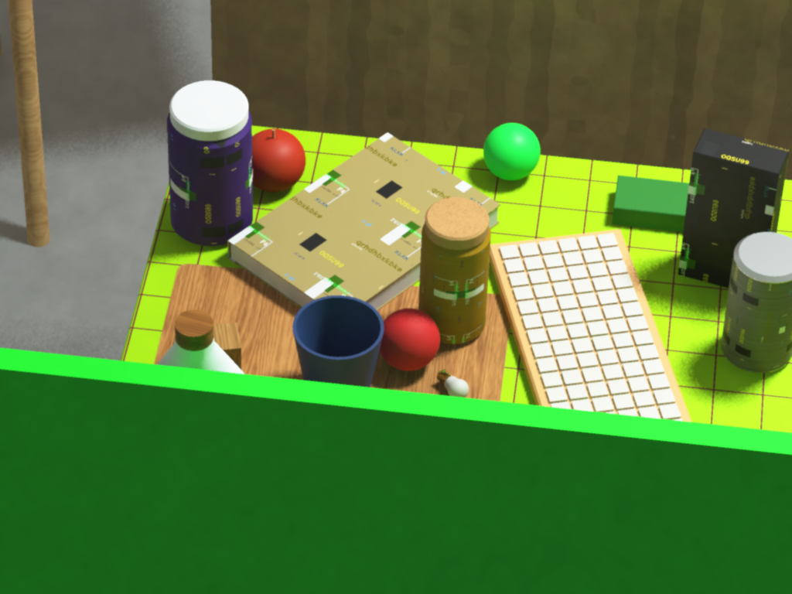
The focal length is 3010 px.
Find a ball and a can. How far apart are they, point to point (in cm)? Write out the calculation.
Ball: at (511, 151), depth ≈ 289.5 cm
Can: at (759, 304), depth ≈ 268.8 cm
Gap in the image plane ≈ 25.9 cm
Depth gap = 289.5 − 268.8 = 20.7 cm
Distance = √(gap in the image plane² + depth gap²) = √(25.9² + 20.7²) = 33.2 cm
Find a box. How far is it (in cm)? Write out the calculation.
Location: (728, 202)
Opposite edges: (687, 203), (778, 217)
Apparent size = √((778 − 687)² + (217 − 203)²) = 92 px
Physical size ≈ 8.5 cm
Depth = focal length × physical size ÷ apparent size = 3010 × 8.5 ÷ 92 = 278.1 cm
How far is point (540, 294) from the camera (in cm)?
279.6
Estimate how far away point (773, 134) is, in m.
3.175
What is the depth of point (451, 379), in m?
2.713
